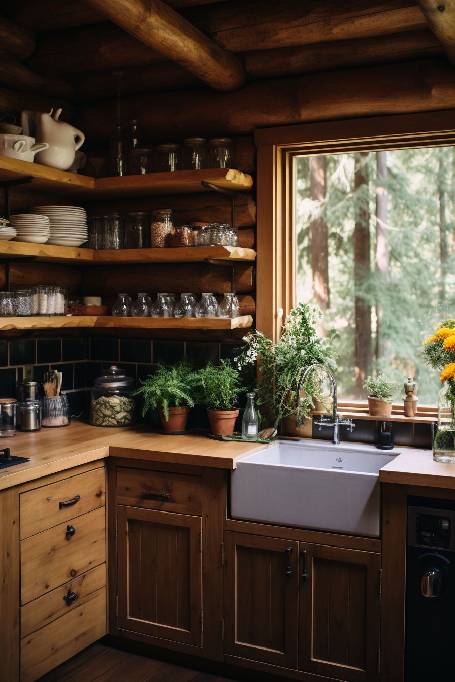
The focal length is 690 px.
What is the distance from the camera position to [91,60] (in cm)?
353

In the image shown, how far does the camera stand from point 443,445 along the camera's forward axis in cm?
279

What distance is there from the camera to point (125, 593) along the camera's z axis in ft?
10.3

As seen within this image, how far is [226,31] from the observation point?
125 inches

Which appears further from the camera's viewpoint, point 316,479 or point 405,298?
point 405,298

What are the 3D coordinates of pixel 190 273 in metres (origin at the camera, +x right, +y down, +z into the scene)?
(-0.20, -0.35, 3.63)

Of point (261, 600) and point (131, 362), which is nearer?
point (261, 600)

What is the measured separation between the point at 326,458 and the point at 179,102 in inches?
76.5

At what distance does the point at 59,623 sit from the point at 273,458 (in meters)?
1.15

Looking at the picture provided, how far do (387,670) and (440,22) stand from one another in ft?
7.78

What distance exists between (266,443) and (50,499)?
0.99 metres

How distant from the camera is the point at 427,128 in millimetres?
3086

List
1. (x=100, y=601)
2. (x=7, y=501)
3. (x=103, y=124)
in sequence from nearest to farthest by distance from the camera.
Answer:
(x=7, y=501) → (x=100, y=601) → (x=103, y=124)

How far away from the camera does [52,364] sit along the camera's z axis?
12.4 feet

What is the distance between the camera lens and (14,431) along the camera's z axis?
334 centimetres

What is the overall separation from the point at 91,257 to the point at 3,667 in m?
1.92

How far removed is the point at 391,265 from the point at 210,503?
1.41 m

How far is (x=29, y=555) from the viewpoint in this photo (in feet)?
8.80

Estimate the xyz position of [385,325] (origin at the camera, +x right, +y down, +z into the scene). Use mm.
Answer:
(766, -77, 3365)

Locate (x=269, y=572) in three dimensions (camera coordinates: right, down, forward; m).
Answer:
(0.17, 0.94, 2.81)

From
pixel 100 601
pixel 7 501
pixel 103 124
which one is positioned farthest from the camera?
pixel 103 124

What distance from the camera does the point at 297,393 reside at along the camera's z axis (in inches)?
125

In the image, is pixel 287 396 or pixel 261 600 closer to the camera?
pixel 261 600
